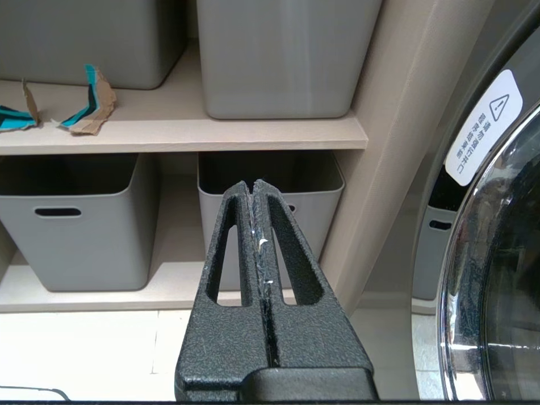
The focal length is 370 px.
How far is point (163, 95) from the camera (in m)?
0.644
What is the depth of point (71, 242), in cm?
69.5
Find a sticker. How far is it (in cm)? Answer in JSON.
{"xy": [495, 112], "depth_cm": 30.0}
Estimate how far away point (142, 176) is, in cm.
74.2
